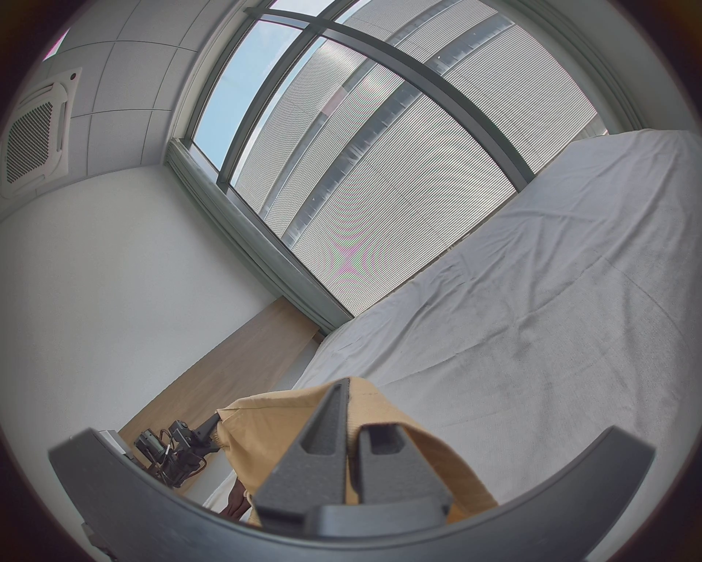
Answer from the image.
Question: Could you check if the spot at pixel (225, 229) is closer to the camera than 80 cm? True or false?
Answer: false

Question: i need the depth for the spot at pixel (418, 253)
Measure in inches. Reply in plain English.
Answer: The spot at pixel (418, 253) is at a depth of 43.1 in.

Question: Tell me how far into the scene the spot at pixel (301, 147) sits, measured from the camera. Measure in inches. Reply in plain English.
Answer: The spot at pixel (301, 147) lies at roughly 43.0 in from the camera.

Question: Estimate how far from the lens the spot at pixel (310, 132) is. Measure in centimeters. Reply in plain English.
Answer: Along the camera's viewing axis, the spot at pixel (310, 132) is 102.7 cm out.

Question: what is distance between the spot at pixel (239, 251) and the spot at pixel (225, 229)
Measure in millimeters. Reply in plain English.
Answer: The spot at pixel (225, 229) lies at a distance from the spot at pixel (239, 251) of about 223 mm.

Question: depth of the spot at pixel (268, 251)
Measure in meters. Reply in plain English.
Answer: In this image, the depth of the spot at pixel (268, 251) is roughly 1.283 m.

